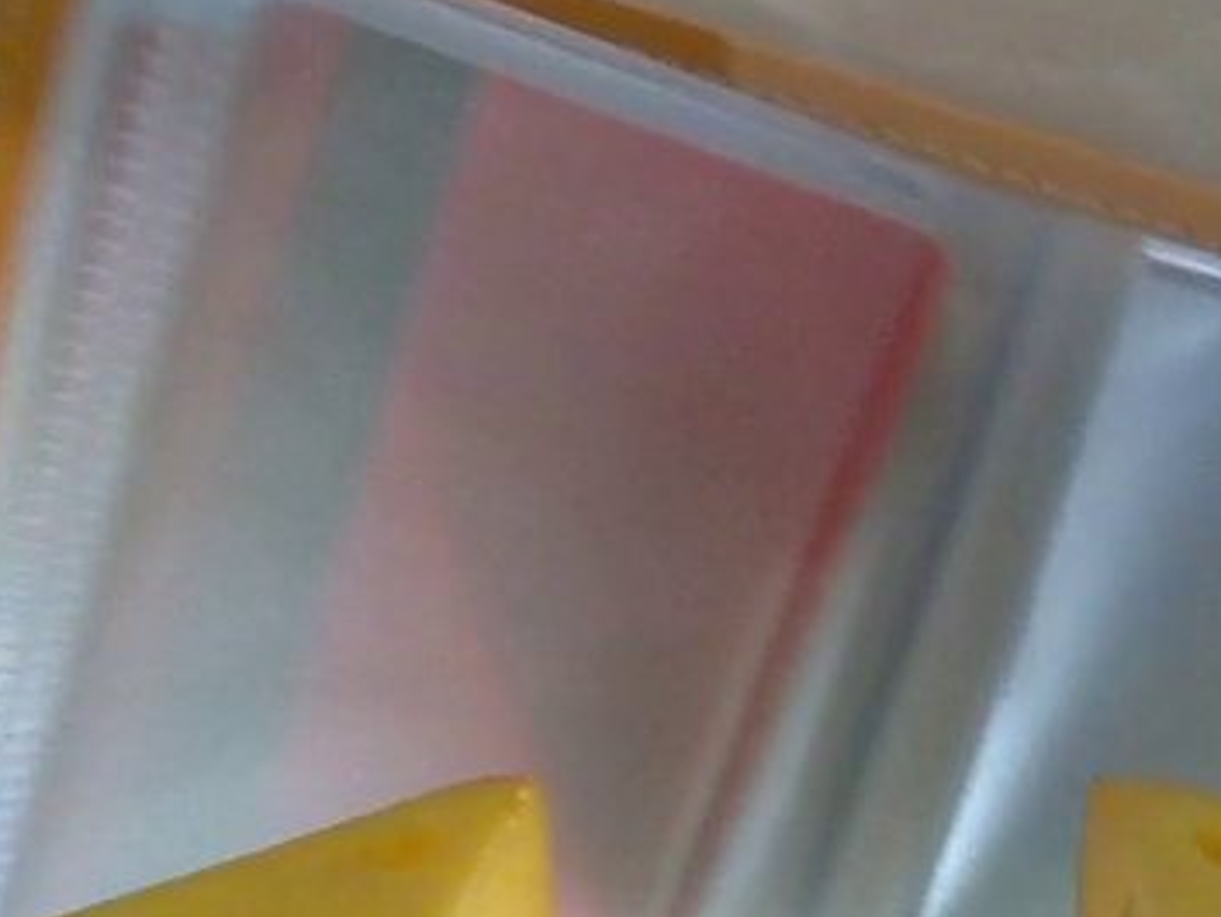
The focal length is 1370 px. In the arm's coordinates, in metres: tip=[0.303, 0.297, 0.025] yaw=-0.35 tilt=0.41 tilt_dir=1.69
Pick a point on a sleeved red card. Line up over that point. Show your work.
Sleeved red card: pixel (638, 420)
Going straight down, the gripper lands at: (839, 797)
Offset right in the picture ≈ -0.015 m
Offset up in the picture ≈ 0.027 m
Picture right, in the arm's axes = (cos(yaw), sin(yaw)) = (cos(-0.35), sin(-0.35)) = (0.939, -0.343)
Picture up, in the arm's axes = (-sin(yaw), cos(yaw)) = (0.343, 0.939)
Move = offset right × picture right + offset up × picture up = -0.015 × (0.939, -0.343) + 0.027 × (0.343, 0.939) = (-0.005, 0.030) m
Target = tip + move = (0.303, 0.297) + (-0.005, 0.030) = (0.298, 0.327) m
Distance to move = √((-0.005)² + 0.030²) = 0.030 m
Lined up to begin with (within 0.02 m)? 0.030 ≥ 0.02, so no
